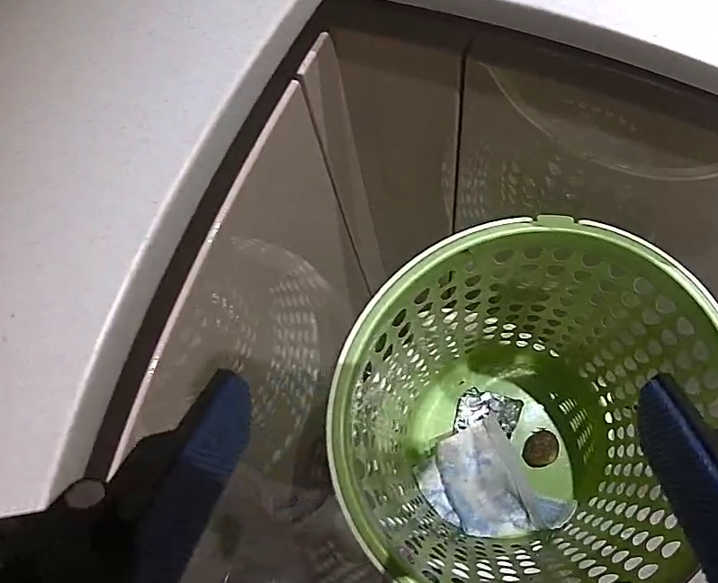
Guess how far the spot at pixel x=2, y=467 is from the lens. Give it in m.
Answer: That's 0.175 m.
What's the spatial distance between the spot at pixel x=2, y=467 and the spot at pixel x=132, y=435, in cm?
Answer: Around 7.0 cm.
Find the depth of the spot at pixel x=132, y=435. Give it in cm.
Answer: Its depth is about 23.5 cm.
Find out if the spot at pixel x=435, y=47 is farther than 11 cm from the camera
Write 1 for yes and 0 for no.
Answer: 1
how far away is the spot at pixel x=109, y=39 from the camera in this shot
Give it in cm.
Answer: Somewhere near 23.8 cm.
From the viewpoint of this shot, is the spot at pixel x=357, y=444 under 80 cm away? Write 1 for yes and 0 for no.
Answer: 1
